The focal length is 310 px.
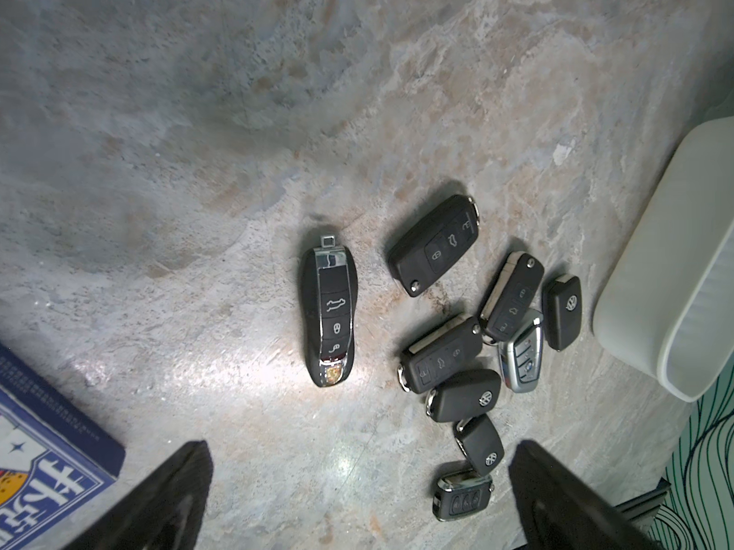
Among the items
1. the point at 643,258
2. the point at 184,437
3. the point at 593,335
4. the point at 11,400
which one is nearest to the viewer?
the point at 11,400

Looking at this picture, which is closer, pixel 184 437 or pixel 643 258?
pixel 184 437

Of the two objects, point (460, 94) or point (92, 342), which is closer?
point (92, 342)

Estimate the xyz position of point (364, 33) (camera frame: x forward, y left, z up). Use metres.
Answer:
(0.150, 0.002, 0.109)

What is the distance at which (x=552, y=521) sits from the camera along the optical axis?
0.251ft

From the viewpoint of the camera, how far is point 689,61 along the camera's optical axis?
0.889 feet

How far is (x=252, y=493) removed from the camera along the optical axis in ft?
0.61

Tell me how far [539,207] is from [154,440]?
28.2 cm

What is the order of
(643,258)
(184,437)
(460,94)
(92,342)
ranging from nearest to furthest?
1. (92,342)
2. (184,437)
3. (460,94)
4. (643,258)

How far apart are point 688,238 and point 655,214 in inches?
1.44

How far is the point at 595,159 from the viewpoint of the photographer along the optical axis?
25.1cm

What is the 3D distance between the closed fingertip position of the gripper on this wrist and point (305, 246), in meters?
0.10

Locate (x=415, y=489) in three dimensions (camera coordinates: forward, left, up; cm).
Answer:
(25.6, -4.0, -16.8)

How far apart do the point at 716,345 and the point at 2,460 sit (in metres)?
0.55

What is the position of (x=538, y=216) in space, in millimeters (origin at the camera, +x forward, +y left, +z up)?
(239, -130, 42)

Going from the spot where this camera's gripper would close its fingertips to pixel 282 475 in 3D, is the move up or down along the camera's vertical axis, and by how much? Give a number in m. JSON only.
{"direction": "down", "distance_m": 0.068}

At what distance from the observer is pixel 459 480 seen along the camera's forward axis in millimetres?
262

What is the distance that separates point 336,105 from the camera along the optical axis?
152 mm

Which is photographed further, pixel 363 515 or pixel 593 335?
pixel 593 335

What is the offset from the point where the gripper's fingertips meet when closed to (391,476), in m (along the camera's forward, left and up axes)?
(0.144, -0.021, -0.096)

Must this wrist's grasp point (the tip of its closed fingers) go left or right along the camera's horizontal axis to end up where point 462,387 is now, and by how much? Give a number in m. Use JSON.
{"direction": "right", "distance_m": 0.071}

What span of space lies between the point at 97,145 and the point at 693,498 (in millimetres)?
916

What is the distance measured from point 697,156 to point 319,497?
0.41 metres

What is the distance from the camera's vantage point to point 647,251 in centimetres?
28.6

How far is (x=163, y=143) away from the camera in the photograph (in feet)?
0.41

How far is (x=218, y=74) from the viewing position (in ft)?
0.42

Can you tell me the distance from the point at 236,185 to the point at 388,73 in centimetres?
9.4
